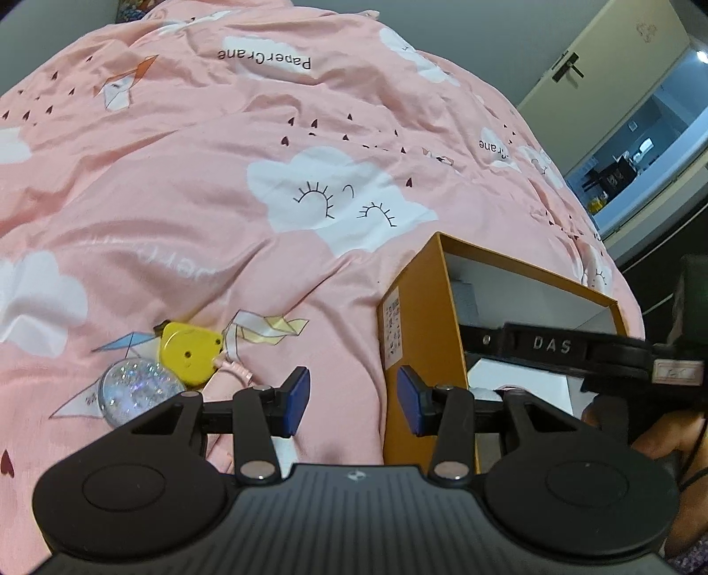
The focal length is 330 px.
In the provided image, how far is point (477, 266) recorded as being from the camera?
0.952 feet

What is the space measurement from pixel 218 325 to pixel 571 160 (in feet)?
8.936

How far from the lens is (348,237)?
0.371m

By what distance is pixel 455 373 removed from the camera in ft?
0.640

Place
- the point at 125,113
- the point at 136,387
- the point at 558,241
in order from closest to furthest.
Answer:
the point at 136,387
the point at 125,113
the point at 558,241

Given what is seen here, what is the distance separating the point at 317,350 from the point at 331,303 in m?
0.048

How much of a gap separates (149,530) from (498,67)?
7.542ft

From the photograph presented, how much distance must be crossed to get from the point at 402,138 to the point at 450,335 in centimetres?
46.9

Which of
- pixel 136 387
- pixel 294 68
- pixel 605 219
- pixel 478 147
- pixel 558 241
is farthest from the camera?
pixel 605 219

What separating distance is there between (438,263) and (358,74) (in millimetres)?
493

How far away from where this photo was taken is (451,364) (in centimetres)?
20.2

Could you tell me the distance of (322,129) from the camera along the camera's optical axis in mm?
456

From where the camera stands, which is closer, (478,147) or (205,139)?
(205,139)

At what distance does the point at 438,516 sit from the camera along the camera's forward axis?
4.7 centimetres

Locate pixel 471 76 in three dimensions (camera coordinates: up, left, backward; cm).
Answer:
(82.3, -43.8, -99.3)

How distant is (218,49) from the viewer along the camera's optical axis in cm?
42.0

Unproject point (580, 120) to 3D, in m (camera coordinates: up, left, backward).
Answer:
(1.237, -1.598, -1.694)

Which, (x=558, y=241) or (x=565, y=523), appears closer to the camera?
(x=565, y=523)

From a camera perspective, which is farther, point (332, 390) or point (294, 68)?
point (294, 68)

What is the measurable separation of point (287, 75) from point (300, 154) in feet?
0.839

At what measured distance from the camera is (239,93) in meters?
0.413

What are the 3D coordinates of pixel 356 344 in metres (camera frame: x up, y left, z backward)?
(-0.045, 0.000, -0.289)

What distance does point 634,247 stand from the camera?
152.7cm
